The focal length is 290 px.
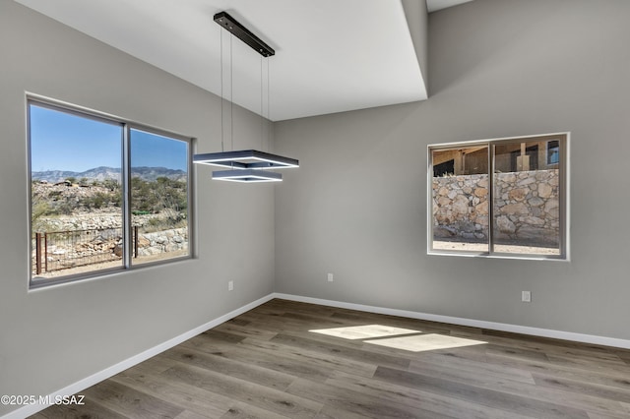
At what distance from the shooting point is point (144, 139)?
3012mm

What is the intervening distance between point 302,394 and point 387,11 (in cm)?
294

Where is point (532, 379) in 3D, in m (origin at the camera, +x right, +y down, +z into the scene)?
(1.85, 1.44, 2.49)

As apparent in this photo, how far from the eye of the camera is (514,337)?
328 cm

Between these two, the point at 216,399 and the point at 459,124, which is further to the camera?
the point at 459,124

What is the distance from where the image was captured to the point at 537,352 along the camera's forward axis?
9.66 feet

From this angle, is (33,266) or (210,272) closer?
(33,266)

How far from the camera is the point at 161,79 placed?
304 cm

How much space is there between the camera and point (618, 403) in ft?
7.13

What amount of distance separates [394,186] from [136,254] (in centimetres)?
316

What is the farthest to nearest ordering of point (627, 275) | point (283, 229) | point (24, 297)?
point (283, 229) → point (627, 275) → point (24, 297)

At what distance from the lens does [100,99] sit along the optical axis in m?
2.53

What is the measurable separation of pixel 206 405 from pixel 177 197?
214 centimetres

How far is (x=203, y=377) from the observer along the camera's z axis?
8.43ft

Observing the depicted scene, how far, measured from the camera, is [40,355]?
2.14 metres

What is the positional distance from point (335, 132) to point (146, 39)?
259cm

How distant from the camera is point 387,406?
2.17 metres

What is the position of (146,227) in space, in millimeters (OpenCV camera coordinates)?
(-1755, 189, 3043)

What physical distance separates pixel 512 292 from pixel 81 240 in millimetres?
4460

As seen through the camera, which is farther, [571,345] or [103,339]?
[571,345]

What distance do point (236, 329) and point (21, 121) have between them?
282 centimetres

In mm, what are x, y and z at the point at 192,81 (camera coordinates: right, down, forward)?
(-1385, -1452, 3309)

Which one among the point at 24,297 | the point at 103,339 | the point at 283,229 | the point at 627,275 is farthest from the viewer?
the point at 283,229
